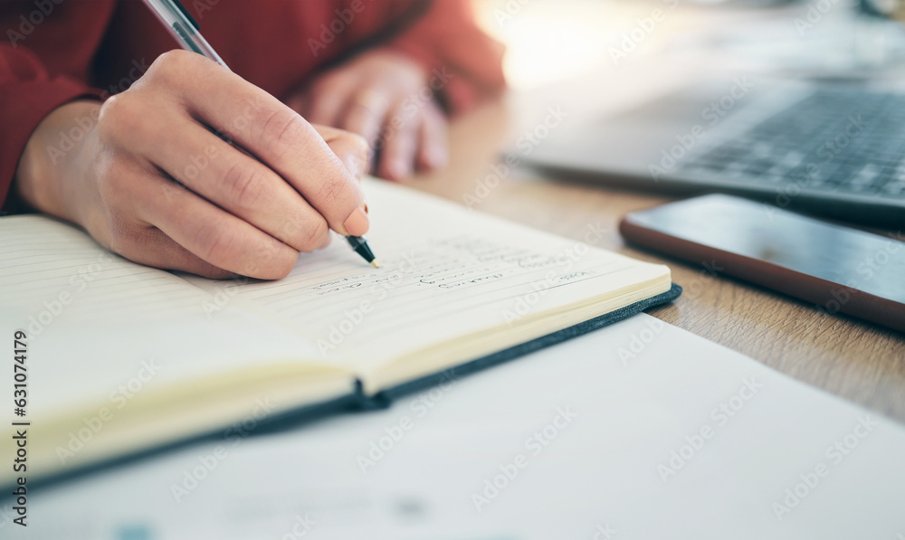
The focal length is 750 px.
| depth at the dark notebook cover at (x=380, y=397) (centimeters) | 25.5 |
